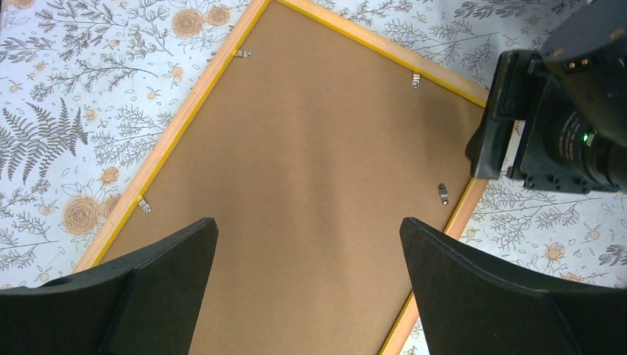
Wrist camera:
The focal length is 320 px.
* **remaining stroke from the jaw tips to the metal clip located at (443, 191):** 0.13 metres.
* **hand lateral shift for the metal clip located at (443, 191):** 0.14 metres to the right.
